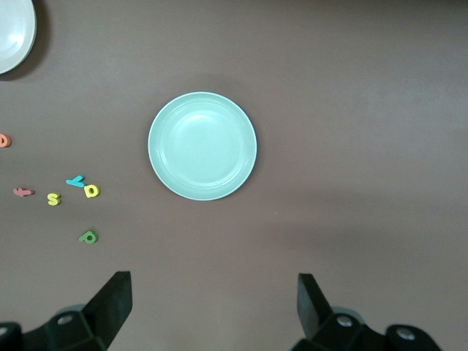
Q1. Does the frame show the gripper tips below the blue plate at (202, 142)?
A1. Yes.

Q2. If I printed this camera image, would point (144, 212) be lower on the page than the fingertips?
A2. No.

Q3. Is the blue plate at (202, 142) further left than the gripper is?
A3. yes

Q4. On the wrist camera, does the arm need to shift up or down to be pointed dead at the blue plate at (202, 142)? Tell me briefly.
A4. Needs to go up.

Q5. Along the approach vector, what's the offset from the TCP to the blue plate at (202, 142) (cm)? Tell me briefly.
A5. 38.5 cm along the approach axis.

